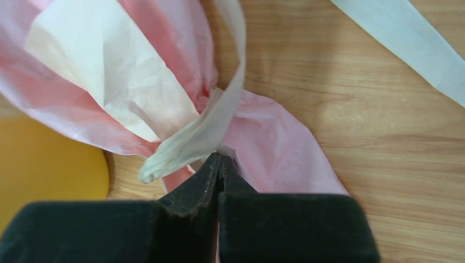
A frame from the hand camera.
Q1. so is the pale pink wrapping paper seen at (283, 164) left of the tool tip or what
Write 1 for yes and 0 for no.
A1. 0

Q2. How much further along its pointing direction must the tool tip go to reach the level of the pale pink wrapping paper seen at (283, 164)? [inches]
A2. 0.2

